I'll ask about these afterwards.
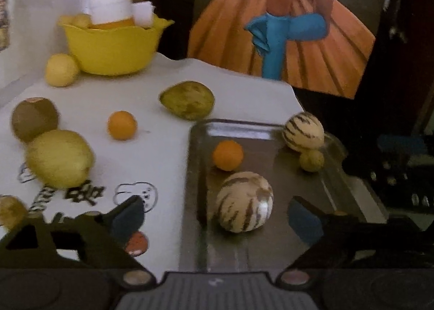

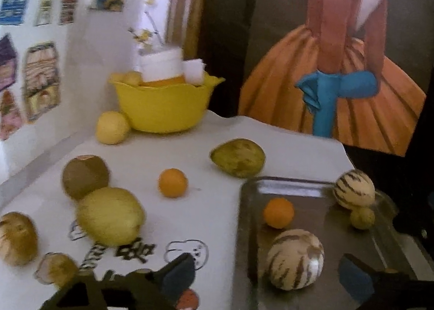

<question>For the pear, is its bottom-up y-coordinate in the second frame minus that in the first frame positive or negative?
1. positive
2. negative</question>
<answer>2</answer>
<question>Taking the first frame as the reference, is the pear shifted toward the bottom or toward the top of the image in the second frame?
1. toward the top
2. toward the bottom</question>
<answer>2</answer>
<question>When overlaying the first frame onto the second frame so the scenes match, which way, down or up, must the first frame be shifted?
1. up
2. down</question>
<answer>2</answer>
